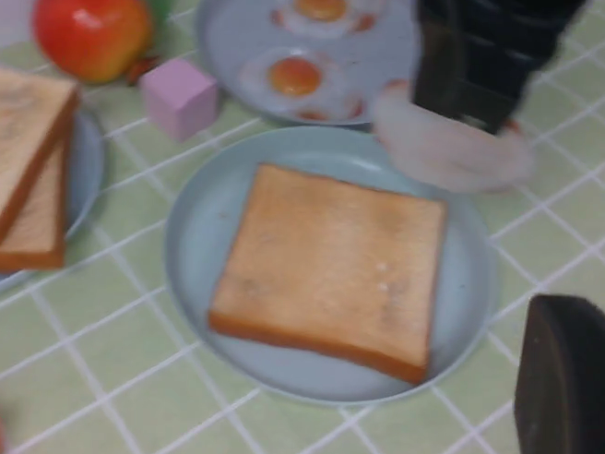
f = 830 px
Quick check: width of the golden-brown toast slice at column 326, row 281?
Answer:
10.9 cm.
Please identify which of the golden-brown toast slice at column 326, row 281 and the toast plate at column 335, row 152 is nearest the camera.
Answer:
The golden-brown toast slice.
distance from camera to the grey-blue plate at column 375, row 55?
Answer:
60.1 cm.
